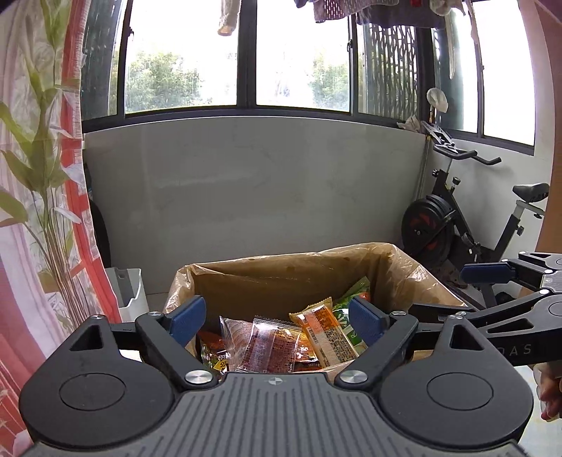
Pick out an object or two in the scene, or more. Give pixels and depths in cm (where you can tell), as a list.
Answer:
- clear red-brown packet (270, 346)
- cardboard box (298, 278): 35.8 cm

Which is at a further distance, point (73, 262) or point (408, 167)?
point (408, 167)

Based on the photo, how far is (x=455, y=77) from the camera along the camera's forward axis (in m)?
1.408

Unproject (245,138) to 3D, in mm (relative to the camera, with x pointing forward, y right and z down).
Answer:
(1342, -165, -532)

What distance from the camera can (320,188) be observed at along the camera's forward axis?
1592 mm

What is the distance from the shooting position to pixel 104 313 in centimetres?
61.8

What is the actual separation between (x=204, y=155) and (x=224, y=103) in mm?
355

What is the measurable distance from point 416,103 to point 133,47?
2147 mm

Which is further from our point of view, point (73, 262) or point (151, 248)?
point (151, 248)

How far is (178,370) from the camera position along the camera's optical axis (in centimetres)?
6.2

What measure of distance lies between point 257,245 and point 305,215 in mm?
350

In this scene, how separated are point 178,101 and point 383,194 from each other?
4.888 feet

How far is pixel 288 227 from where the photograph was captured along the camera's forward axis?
161.9cm

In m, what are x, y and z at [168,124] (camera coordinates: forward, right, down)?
(1.185, -0.552, -0.581)

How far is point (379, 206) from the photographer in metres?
1.786

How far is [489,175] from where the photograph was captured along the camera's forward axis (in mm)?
1242

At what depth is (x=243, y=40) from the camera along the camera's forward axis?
1233mm

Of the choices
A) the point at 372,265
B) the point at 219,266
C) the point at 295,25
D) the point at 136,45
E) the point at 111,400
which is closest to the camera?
the point at 111,400
